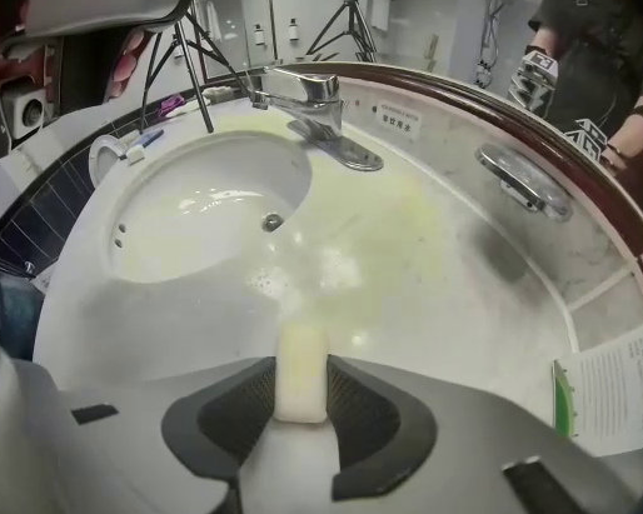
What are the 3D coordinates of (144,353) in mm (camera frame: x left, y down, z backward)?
(134, 75, -98)

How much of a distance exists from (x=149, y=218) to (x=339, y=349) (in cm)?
41.1

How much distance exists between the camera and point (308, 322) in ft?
0.415

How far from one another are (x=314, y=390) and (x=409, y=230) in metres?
0.167

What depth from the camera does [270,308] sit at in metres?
0.131

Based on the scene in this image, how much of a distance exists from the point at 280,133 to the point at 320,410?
17.48 inches

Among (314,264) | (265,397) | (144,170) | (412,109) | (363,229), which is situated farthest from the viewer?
(144,170)

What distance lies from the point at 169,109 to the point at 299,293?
145.4cm

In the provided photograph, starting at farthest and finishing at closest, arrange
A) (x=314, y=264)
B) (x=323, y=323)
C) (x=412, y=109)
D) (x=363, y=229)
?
(x=412, y=109), (x=363, y=229), (x=314, y=264), (x=323, y=323)

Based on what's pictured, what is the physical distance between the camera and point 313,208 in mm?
200

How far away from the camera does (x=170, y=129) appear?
45.9cm

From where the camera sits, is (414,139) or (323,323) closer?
(323,323)

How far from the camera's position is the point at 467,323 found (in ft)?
0.416

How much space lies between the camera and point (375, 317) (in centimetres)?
13.0

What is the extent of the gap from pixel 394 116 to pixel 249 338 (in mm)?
375

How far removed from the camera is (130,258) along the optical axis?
217 mm

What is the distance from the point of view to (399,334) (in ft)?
0.403

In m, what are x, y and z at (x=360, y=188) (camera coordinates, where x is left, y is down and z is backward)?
(-0.050, -0.086, -0.227)

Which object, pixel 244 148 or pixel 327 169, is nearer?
pixel 327 169

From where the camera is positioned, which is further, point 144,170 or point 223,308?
point 144,170

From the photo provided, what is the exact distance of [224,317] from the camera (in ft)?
0.406

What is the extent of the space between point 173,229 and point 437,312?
431 mm

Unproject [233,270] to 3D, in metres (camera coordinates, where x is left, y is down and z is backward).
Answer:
(0.074, 0.012, -0.147)
